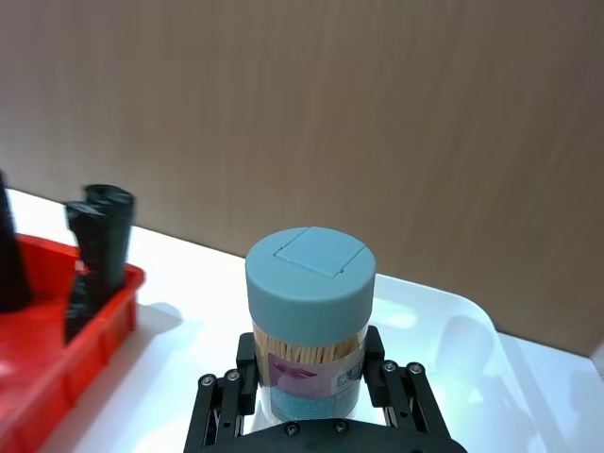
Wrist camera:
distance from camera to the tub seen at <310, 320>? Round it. Roughly 5 inches.
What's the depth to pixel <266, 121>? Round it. Roughly 18 inches from the viewpoint.
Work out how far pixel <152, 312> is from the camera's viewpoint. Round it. I'd estimate 17 inches.
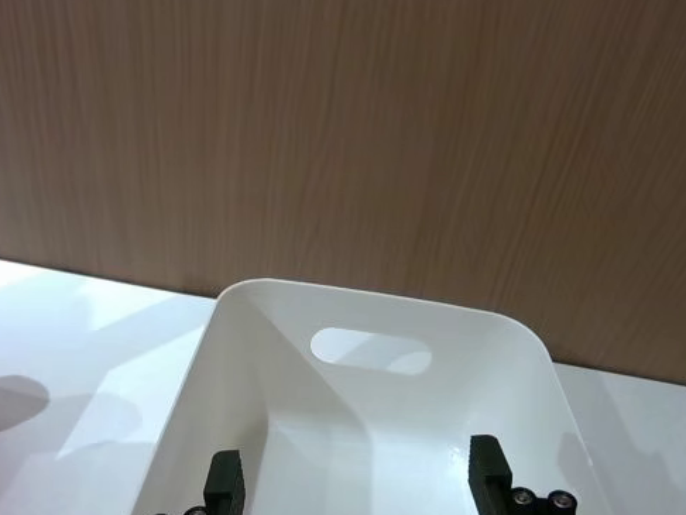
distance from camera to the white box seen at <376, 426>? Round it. Roughly 15 inches.
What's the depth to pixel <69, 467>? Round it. Roughly 13 inches from the viewpoint.
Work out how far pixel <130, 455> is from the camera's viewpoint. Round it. I'd estimate 14 inches.
